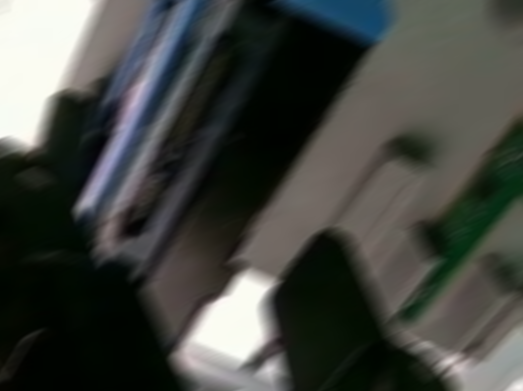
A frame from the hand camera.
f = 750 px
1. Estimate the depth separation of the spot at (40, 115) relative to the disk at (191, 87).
0.159 metres
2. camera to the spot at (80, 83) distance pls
0.270 metres
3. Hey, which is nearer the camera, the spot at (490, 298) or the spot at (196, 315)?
the spot at (196, 315)
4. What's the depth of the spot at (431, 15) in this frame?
0.271 metres
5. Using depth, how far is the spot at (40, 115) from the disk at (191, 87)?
0.176 metres
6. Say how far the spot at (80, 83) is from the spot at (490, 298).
0.180 metres
